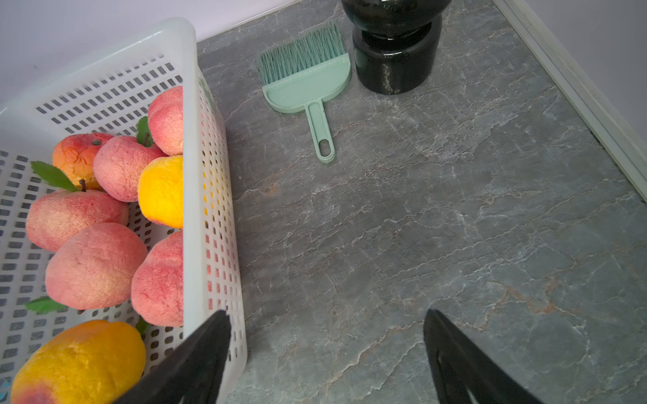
If the wrist turned the camera away from the pink peach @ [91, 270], would it be turning right or left?
A: right
B: left
A
Would the pink peach mostly fit inside a crop of the image's right half?
A: no
B: yes
A
